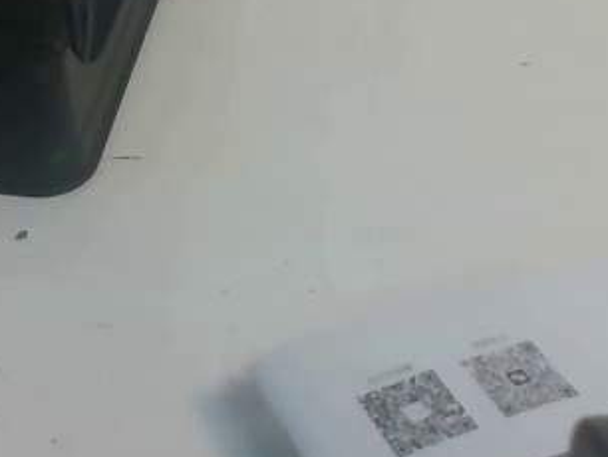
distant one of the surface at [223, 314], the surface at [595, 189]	the surface at [595, 189]
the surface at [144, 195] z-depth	14.1 inches
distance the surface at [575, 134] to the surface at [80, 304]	6.7 inches
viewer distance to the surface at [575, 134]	15.4 inches
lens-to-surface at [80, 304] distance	12.5 inches
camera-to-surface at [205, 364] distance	11.9 inches
